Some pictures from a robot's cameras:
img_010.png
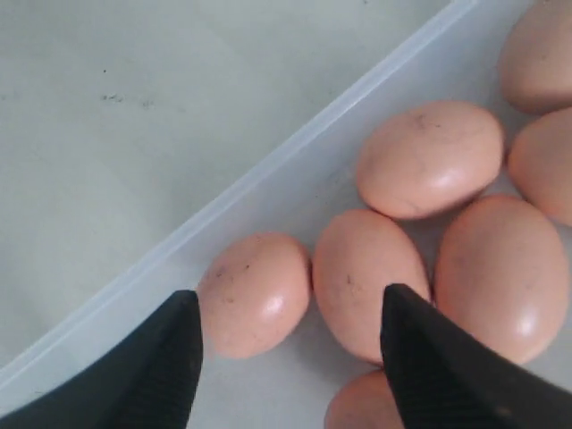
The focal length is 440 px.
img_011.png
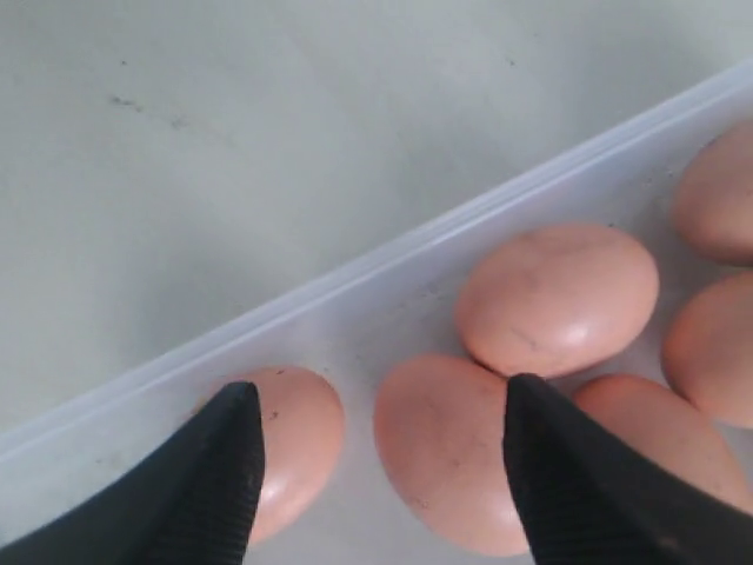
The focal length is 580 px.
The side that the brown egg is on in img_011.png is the right.
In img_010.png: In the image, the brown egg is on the right.
